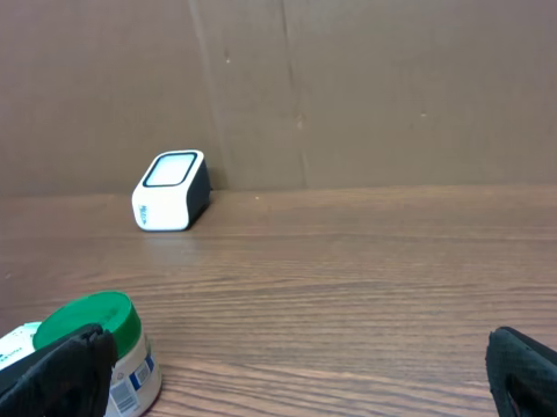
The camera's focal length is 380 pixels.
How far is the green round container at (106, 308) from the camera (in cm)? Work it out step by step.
Actual size ~ 6.6 cm
Edges: (49, 317), (140, 328)
Size in pixels = sqrt((140 - 49)**2 + (328 - 317)**2) = 92 px
Depth = focal length * actual size / size in pixels = 380 * 6.6 / 92 = 27.3 cm
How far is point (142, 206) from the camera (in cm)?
55.6
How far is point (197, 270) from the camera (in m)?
0.463
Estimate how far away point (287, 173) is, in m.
0.656
